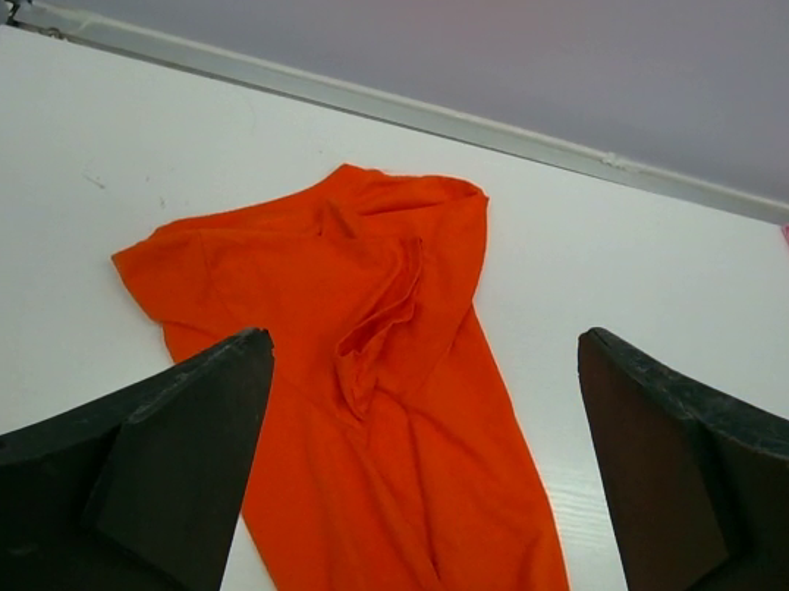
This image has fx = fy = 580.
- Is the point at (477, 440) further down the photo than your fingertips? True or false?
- True
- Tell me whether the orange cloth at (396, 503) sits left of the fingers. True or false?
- True
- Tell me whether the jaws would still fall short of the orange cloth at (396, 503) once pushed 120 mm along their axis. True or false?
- False
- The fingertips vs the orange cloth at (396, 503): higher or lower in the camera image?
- Higher
